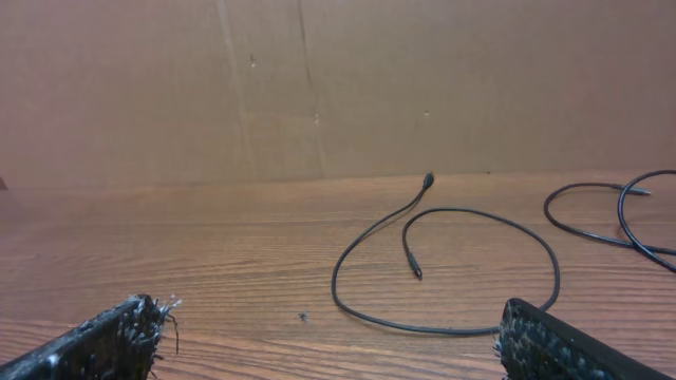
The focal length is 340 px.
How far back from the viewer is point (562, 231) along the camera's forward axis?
1.358 feet

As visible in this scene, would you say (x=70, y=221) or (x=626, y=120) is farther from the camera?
(x=70, y=221)

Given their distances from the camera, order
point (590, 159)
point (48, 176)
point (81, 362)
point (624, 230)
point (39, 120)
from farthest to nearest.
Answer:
point (48, 176)
point (39, 120)
point (590, 159)
point (624, 230)
point (81, 362)

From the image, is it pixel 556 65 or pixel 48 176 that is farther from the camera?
pixel 48 176

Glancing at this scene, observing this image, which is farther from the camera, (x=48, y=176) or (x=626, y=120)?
(x=48, y=176)

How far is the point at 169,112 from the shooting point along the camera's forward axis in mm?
671

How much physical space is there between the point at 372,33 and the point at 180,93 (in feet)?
1.235

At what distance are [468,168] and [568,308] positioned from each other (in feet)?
1.049

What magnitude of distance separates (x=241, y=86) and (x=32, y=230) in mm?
459

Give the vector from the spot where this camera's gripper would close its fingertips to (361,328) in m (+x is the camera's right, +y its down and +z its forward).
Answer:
(0.025, 0.097, 0.226)

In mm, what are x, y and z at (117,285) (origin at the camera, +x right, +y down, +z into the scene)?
(-275, 123, 431)

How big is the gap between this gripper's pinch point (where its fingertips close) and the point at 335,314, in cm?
26.3

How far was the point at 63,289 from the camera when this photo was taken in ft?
1.431

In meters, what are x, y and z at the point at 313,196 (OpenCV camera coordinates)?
(-0.038, 0.015, 0.593)

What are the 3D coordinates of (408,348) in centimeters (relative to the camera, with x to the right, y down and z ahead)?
(6.3, 13.9, 29.5)

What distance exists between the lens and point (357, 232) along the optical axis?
470 mm

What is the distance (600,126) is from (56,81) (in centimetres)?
100.4

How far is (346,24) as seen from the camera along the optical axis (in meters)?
0.544

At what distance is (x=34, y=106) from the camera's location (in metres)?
0.731

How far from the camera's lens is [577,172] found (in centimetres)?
55.0

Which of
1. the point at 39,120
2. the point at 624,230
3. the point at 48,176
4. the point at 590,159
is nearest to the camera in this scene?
the point at 624,230

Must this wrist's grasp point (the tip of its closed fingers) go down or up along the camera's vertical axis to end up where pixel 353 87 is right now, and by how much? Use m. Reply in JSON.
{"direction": "up", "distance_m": 0.207}

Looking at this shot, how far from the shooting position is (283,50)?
579mm

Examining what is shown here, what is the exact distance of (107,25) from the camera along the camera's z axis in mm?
624

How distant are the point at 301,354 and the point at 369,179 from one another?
371 mm

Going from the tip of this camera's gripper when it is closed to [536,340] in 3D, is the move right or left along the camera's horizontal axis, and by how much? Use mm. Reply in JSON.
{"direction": "right", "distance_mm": 46}

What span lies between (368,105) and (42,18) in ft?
2.098
